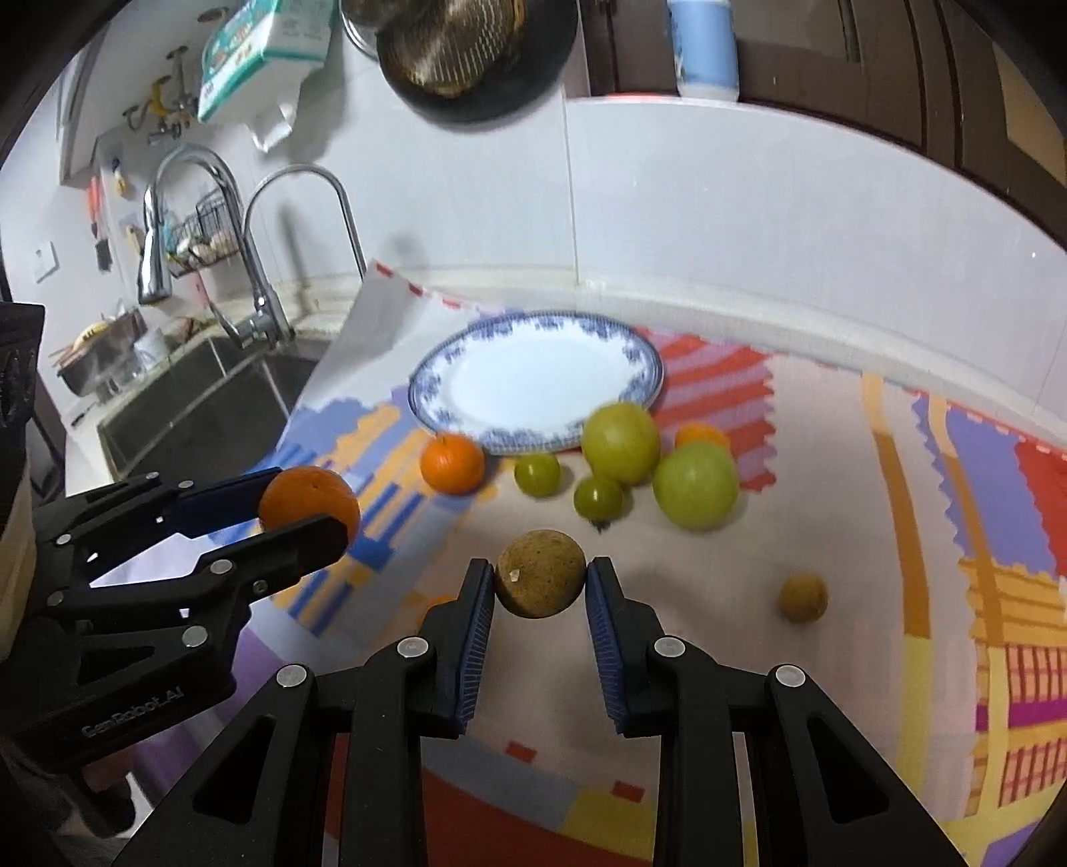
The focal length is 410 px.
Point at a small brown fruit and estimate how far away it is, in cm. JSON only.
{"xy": [541, 582], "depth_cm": 10.7}
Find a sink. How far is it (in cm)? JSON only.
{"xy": [194, 414], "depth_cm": 46.1}
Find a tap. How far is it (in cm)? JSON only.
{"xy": [344, 207], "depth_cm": 34.3}
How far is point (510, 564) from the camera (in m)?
0.11
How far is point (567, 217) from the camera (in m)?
0.36
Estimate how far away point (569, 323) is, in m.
0.41
